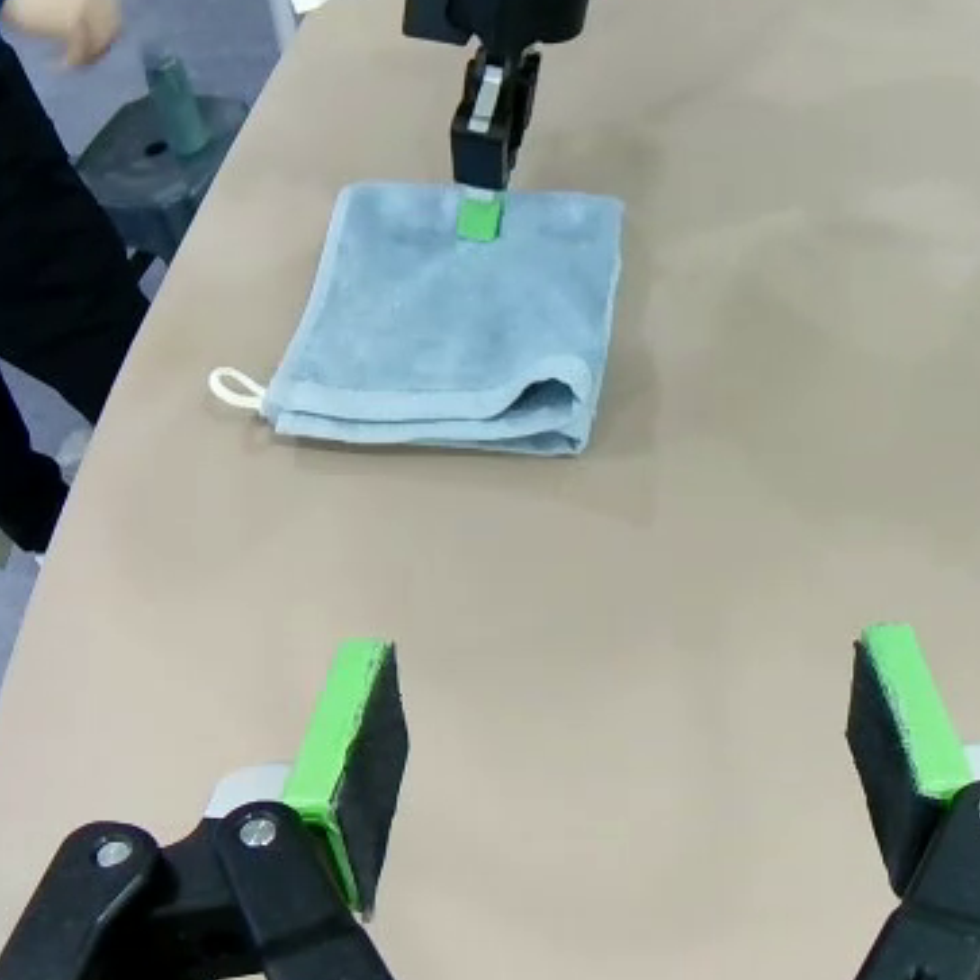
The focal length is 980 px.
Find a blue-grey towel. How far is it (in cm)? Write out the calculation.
Location: (441, 341)
Endpoints: (307, 308), (609, 326)
Size in the image = √((609 − 307)² + (326 − 308)²) = 303 px
Actual size ≈ 16.8 cm
Distance from the camera = focal length × actual size ÷ size in the image = 980 × 16.8 ÷ 303 = 54.3 cm
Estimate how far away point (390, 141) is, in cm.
62.1
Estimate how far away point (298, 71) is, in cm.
67.5
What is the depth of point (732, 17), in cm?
72.5
